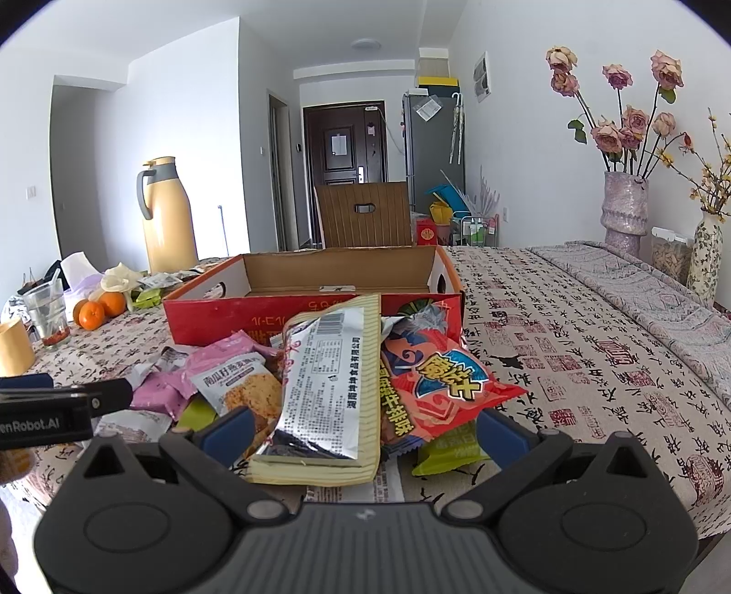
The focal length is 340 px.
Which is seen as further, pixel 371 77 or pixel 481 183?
pixel 371 77

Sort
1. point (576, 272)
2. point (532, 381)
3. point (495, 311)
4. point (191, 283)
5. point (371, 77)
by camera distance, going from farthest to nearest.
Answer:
point (371, 77) → point (576, 272) → point (495, 311) → point (191, 283) → point (532, 381)

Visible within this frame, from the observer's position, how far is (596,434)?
21.1 cm

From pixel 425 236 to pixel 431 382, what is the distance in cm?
198.6

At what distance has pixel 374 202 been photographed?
1354mm

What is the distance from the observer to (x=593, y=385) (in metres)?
0.266

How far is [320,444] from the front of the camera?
18.5cm

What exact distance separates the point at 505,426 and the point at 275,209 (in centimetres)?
384.9

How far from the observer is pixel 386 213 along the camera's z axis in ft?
4.471

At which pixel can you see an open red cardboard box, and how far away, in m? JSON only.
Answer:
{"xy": [210, 315], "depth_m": 0.335}

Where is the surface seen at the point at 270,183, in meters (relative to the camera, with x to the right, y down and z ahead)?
(-1.030, -1.568, 3.299)

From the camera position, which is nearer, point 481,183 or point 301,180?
point 481,183

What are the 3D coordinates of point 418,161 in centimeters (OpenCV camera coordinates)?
(49.1, -159.4, 290.5)

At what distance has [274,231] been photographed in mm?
3546

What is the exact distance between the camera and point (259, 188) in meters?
3.028

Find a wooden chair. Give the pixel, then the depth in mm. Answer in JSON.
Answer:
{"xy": [362, 214], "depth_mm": 1347}

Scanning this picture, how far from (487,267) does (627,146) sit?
1.486 feet

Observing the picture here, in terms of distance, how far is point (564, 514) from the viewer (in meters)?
0.048

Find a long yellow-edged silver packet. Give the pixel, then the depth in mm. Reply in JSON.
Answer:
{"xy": [329, 389], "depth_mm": 219}

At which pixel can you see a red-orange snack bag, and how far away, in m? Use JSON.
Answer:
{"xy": [438, 379], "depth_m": 0.220}

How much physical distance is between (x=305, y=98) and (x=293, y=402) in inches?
203.76
